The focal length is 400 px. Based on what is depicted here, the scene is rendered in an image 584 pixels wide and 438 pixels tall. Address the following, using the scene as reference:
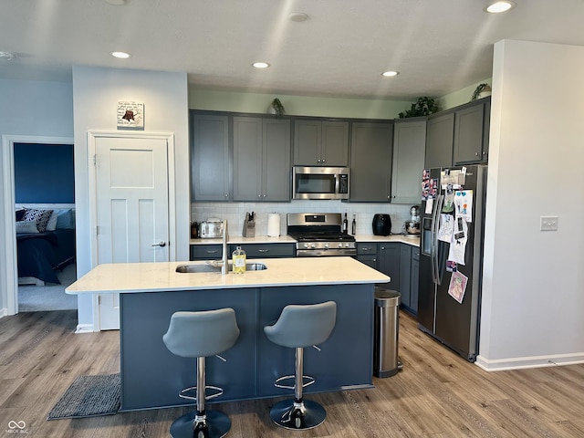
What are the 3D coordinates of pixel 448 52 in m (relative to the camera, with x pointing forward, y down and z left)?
(3.40, -1.42, -1.34)

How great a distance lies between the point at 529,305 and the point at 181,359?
2834 mm

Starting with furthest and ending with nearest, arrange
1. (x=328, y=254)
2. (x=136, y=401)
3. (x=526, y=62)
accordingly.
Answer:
1. (x=328, y=254)
2. (x=526, y=62)
3. (x=136, y=401)

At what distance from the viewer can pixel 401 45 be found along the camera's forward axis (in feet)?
10.7

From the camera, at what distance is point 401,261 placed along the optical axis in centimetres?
485

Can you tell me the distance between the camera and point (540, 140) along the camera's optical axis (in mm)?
3244

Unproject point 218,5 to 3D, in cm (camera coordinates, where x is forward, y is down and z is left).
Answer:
(256, -138, 47)

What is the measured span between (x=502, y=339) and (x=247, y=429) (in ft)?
7.32

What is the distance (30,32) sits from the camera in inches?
119

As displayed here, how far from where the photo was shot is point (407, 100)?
5383 millimetres

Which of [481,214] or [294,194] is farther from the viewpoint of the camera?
[294,194]

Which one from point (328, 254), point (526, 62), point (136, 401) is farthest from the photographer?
point (328, 254)

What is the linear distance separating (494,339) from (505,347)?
13 cm

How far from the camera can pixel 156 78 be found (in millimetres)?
4047

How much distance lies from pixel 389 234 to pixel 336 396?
2.87m

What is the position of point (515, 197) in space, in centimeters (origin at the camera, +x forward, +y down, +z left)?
(324, -17, -182)

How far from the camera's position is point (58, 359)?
11.3ft

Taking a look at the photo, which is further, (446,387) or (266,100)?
(266,100)

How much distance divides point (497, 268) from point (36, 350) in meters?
4.10

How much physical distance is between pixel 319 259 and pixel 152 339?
1.48 metres

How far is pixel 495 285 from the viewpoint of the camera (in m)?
3.27

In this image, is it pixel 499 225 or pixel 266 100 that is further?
pixel 266 100

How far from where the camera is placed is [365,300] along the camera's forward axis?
2.89 m
